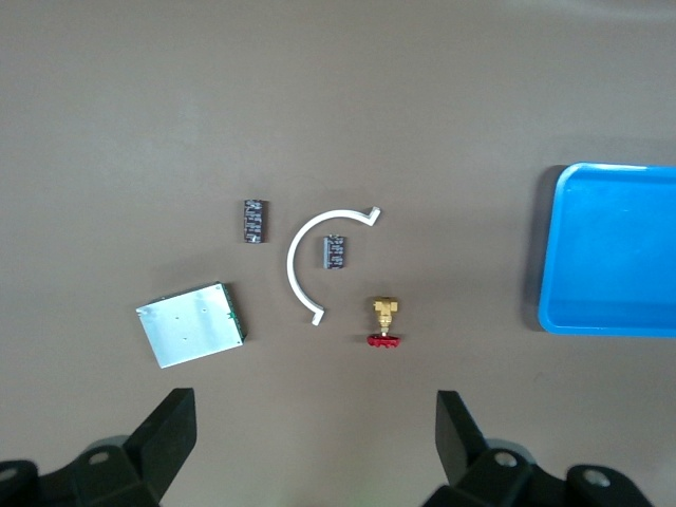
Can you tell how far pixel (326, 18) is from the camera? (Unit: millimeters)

About 570 mm.

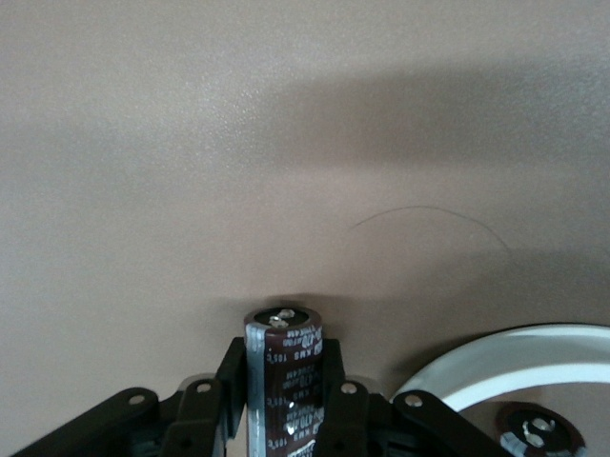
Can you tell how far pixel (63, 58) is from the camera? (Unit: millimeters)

About 144 mm.

